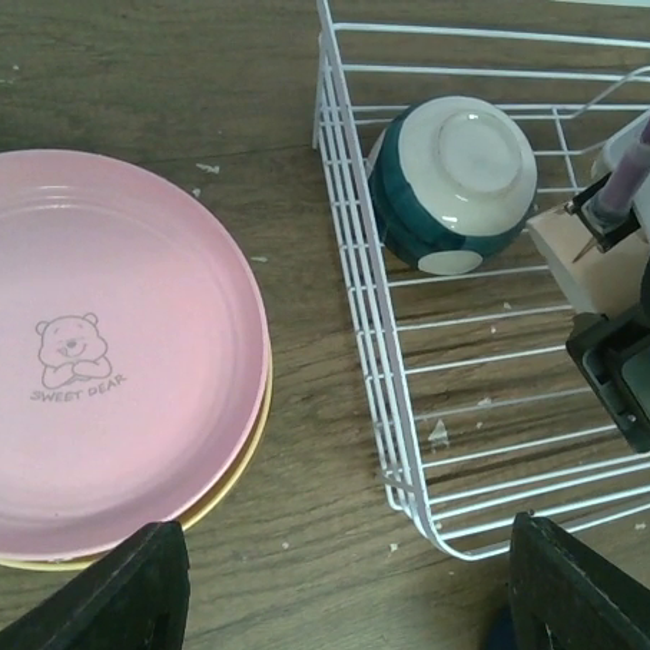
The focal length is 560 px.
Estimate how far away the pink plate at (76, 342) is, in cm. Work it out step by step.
Physical span ≈ 19.8 cm
Opposite edges: (75, 152), (75, 556)
Span in the image = 556 - 152 = 404 px
Distance from the camera = focal length · physical span / span in the image = 560 · 19.8 / 404 = 27.4 cm
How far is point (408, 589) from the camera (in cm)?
34.8
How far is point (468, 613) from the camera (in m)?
0.355
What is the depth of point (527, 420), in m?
0.397
